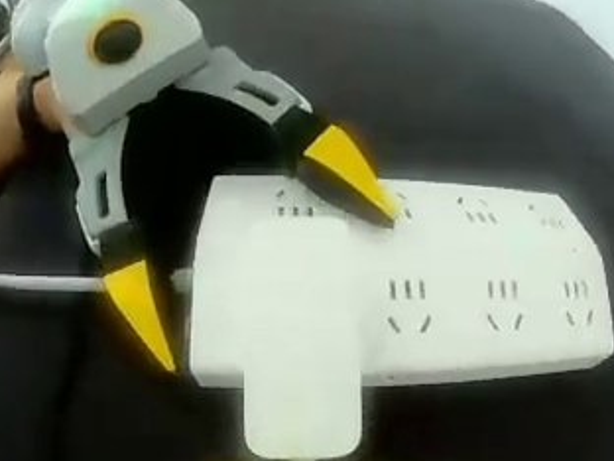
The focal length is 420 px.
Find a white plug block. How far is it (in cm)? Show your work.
Pixel: (296, 329)
Endpoints: (241, 343), (358, 335)
Size in the image = sqrt((358 - 241)**2 + (343 - 335)**2) = 117 px
Physical size ~ 3.1 cm
Distance = focal length * physical size / size in the image = 420 * 3.1 / 117 = 11.1 cm
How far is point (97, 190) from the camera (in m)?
0.173
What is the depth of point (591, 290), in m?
0.169
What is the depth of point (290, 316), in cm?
11.1
